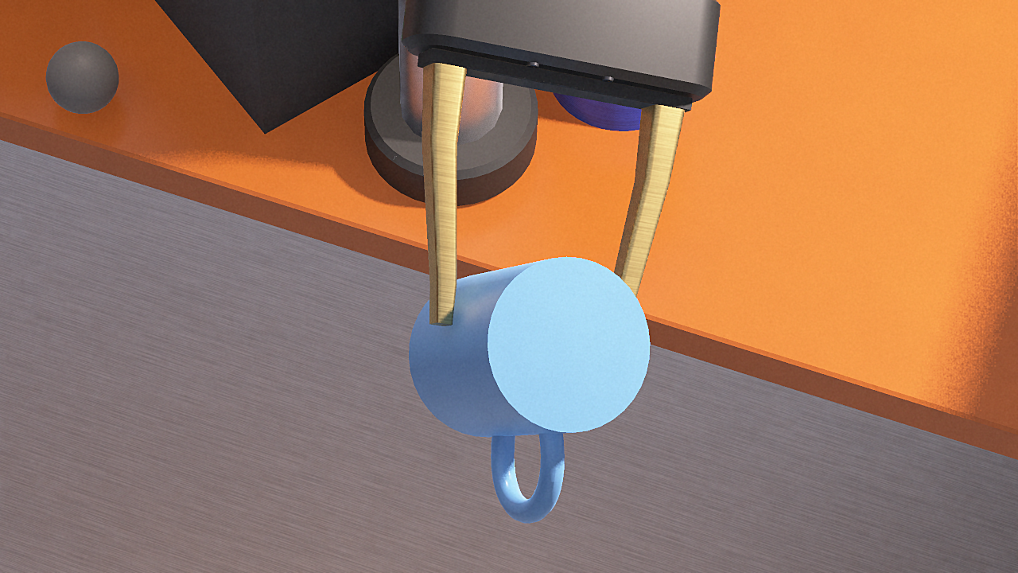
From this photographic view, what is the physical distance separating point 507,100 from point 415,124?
0.06 m

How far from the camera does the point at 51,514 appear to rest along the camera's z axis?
7.665 ft

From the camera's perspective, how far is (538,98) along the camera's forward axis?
1.62 meters

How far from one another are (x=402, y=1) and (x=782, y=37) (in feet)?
0.94

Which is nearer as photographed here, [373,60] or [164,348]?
[373,60]

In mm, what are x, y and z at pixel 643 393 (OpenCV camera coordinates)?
(120, 96, 2413)

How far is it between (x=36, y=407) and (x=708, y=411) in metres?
0.60

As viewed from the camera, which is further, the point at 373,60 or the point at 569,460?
the point at 569,460

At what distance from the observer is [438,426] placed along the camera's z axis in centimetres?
239.0

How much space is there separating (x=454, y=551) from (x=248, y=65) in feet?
2.78

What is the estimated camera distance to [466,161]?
1556mm

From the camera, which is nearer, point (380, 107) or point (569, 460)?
point (380, 107)

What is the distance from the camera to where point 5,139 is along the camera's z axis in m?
1.63

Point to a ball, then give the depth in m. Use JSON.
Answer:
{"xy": [82, 77], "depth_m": 1.578}

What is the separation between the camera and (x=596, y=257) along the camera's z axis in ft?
5.13

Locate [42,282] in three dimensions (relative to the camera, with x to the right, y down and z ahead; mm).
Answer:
(-425, -3, 2462)

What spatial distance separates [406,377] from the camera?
2.42 meters

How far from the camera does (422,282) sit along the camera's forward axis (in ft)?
8.10
